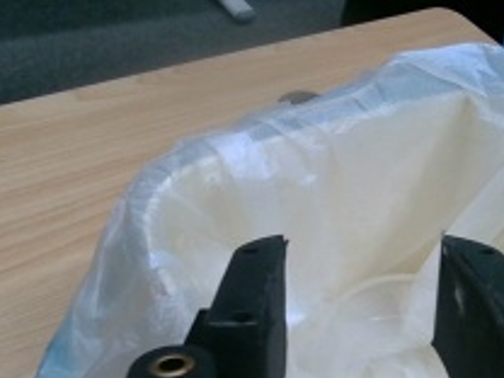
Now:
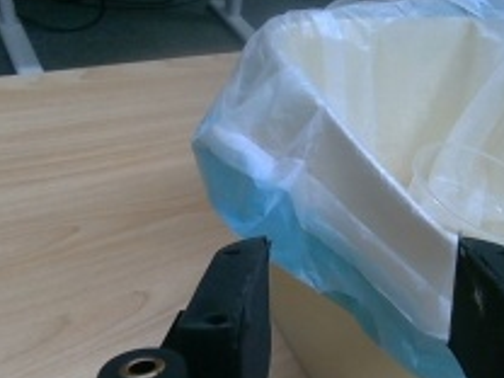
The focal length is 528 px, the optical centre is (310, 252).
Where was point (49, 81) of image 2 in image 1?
out of view
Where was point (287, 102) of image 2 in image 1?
hidden
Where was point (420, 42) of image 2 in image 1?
[393, 139]
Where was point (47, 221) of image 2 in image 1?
out of view
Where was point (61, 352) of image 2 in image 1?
out of view
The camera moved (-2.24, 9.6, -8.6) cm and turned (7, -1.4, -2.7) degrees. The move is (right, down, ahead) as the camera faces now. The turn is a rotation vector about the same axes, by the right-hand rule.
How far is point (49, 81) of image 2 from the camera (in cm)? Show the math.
Match in image 1: out of view, so can't triangulate
Estimated depth ~ 40.7 cm
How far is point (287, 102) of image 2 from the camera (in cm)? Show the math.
Match in image 1: hidden, so can't triangulate
Estimated depth ~ 19.9 cm
